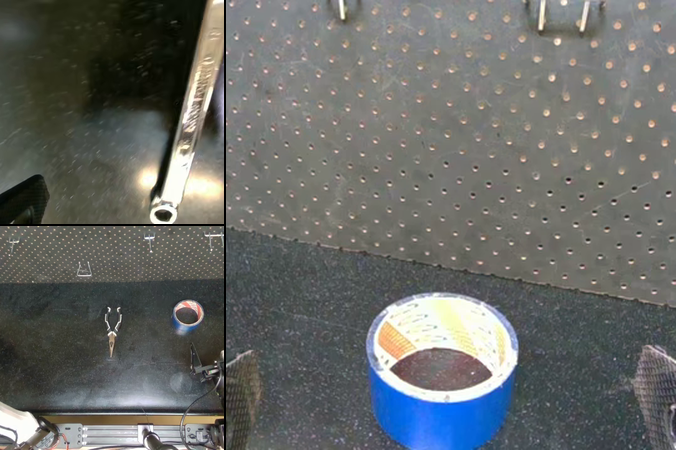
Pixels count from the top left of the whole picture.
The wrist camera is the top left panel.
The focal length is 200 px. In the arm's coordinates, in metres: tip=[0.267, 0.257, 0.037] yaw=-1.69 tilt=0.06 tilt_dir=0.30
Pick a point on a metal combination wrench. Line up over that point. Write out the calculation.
Metal combination wrench: pixel (197, 112)
Going straight down, the gripper lands at: (144, 147)
Error right in the picture ≈ 0.029 m
Error up in the picture ≈ 0.028 m
Picture right, in the arm's axes = (cos(yaw), sin(yaw)) = (cos(-1.69), sin(-1.69)) = (-0.119, -0.993)
Picture up, in the arm's axes = (-sin(yaw), cos(yaw)) = (0.993, -0.119)
Move = error right × picture right + error up × picture up = 0.029 × (-0.119, -0.993) + 0.028 × (0.993, -0.119) = (0.024, -0.032) m
Target = tip + move = (0.267, 0.257) + (0.024, -0.032) = (0.291, 0.225) m
Length of the move = √(0.024² + (-0.032)²) = 0.040 m
Lined up already (within 0.02 m)? 0.040 ≥ 0.02, so no
